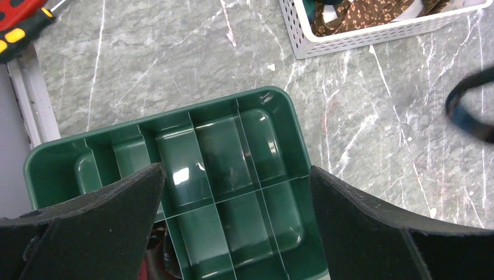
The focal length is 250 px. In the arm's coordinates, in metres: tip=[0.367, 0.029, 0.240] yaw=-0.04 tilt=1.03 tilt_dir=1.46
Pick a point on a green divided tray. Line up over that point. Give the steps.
Green divided tray: at (225, 142)
Going straight down, the gripper lands at: (224, 174)
Error right in the picture ≈ 0.000 m
Error up in the picture ≈ 0.046 m
Picture right, in the arm's axes = (cos(yaw), sin(yaw)) = (cos(-0.04), sin(-0.04)) = (0.999, -0.040)
Picture up, in the arm's axes = (-sin(yaw), cos(yaw)) = (0.040, 0.999)
Move = error right × picture right + error up × picture up = 0.000 × (0.999, -0.040) + 0.046 × (0.040, 0.999) = (0.002, 0.046) m
Target = tip + move = (0.367, 0.029) + (0.002, 0.046) = (0.369, 0.075) m
Length of the move = √(0.002² + 0.046²) = 0.046 m
Lined up before the move (within 0.02 m)? 0.046 ≥ 0.02, so no
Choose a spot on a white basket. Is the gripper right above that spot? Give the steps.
White basket: at (311, 46)
Going straight down, the gripper lands at: (224, 174)
Error right in the picture ≈ 0.114 m
Error up in the picture ≈ 0.175 m
Picture right, in the arm's axes = (cos(yaw), sin(yaw)) = (cos(-0.04), sin(-0.04)) = (0.999, -0.040)
Picture up, in the arm's axes = (-sin(yaw), cos(yaw)) = (0.040, 0.999)
Move = error right × picture right + error up × picture up = 0.114 × (0.999, -0.040) + 0.175 × (0.040, 0.999) = (0.121, 0.170) m
Target = tip + move = (0.367, 0.029) + (0.121, 0.170) = (0.488, 0.199) m
Length of the move = √(0.121² + 0.170²) = 0.209 m
Lined up (within 0.02 m)? 0.209 ≥ 0.02, so no
